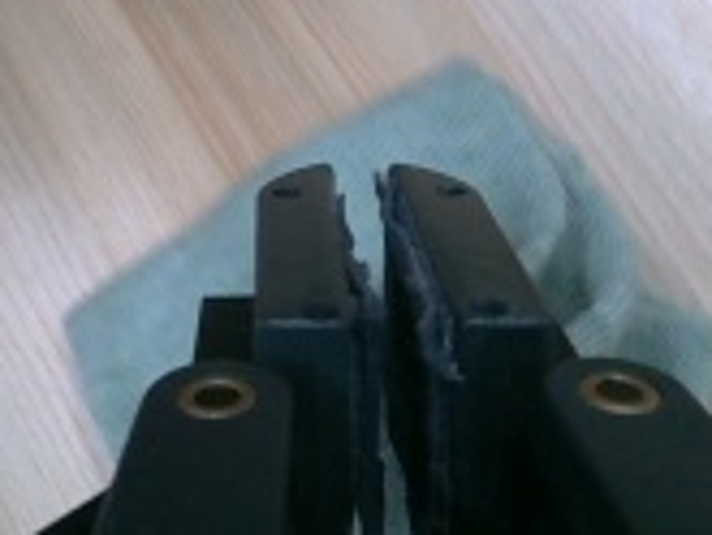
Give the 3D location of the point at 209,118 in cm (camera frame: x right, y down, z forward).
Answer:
(-2.7, -2.7, 16.8)

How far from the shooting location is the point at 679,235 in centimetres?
15.5

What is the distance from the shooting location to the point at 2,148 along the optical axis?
172mm

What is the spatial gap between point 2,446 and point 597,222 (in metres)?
0.106

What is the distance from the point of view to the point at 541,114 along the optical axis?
0.161 meters

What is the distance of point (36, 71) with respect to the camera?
175 mm

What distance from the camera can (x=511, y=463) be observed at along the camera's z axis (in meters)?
0.067

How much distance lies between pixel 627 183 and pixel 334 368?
10.3cm

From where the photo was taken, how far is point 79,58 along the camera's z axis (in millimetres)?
174

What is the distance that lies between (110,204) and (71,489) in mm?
49

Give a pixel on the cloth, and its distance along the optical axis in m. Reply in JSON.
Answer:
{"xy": [489, 166], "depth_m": 0.151}

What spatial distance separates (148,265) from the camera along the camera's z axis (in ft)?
0.531

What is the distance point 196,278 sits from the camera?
0.158 m

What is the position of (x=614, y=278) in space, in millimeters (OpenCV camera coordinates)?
(40, 1, 150)
